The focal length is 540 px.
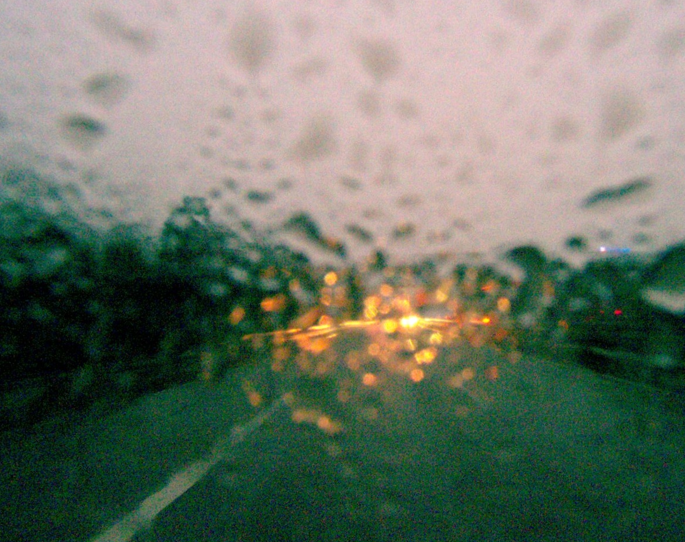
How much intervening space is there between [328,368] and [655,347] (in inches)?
398

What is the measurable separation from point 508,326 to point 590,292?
103 feet

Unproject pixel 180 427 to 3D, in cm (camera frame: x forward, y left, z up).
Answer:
(903, 271, -266)

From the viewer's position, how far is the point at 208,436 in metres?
8.00

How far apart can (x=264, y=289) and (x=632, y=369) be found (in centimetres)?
4254

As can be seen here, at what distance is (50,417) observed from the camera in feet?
35.7

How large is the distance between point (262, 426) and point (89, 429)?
11.1ft

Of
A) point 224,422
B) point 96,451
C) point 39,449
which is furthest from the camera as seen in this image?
point 224,422

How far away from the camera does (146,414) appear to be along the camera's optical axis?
427 inches

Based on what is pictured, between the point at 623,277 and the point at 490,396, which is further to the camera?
the point at 623,277

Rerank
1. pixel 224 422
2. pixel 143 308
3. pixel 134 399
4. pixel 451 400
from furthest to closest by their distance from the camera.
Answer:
pixel 143 308 > pixel 134 399 > pixel 451 400 > pixel 224 422

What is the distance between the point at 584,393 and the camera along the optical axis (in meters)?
10.3

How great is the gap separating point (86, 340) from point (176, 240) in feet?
151

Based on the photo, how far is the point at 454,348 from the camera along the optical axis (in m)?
25.5

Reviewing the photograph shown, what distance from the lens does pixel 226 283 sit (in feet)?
174

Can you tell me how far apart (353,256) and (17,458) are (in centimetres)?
4417

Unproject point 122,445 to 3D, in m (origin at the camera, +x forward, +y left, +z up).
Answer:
(7.87, 3.21, -2.56)

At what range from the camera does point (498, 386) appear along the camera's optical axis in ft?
35.9

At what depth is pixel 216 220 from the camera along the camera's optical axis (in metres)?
78.0

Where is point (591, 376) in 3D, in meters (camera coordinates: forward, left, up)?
(12.61, -6.15, -2.59)

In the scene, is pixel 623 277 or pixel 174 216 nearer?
pixel 623 277

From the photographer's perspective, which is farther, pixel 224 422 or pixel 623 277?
pixel 623 277

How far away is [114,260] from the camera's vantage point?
3903 cm
